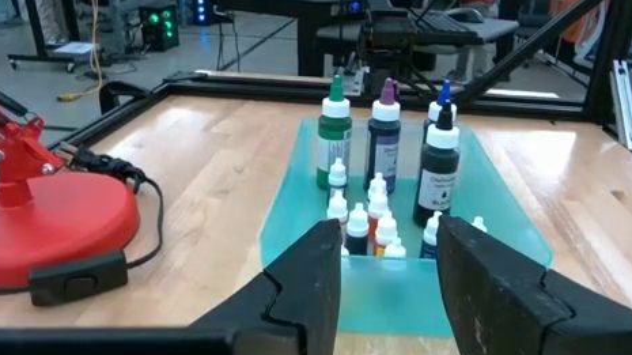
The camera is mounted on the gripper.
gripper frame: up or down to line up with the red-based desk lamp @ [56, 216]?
Down
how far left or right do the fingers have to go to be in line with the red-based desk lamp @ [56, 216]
Left by 25.1 cm
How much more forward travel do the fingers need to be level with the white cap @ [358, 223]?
21.9 cm
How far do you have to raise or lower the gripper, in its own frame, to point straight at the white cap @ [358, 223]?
Down by 12.1 cm
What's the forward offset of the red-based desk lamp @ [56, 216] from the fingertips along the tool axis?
22.6 cm
